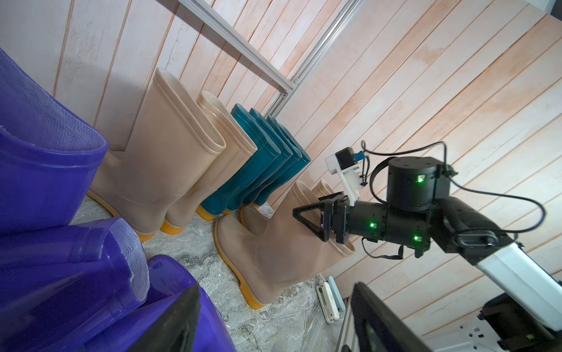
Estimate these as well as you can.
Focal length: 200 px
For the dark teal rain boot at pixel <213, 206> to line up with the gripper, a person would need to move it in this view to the right.
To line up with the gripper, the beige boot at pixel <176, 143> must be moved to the right in this image.
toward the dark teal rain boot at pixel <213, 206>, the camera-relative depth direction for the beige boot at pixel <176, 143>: farther
